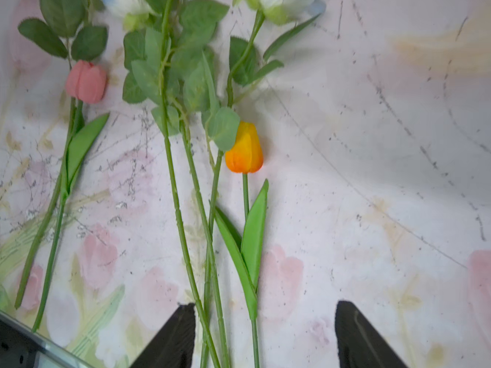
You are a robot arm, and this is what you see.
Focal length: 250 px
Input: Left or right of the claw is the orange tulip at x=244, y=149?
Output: Left
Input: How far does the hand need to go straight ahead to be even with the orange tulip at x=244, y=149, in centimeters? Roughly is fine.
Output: 14 centimeters
